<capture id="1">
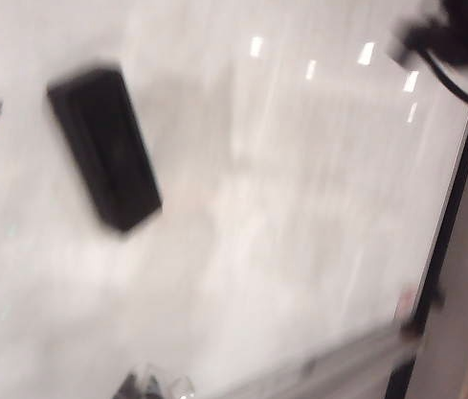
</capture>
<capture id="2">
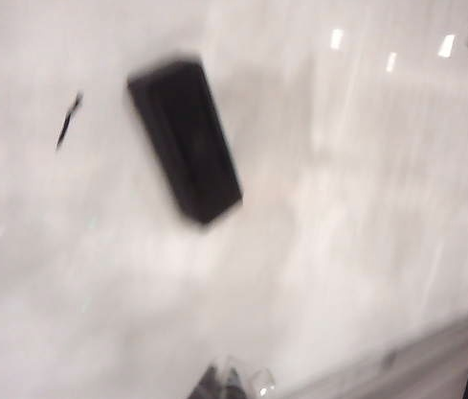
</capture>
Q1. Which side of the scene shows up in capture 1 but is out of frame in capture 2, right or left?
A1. Right.

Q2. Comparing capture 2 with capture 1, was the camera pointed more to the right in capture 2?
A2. No.

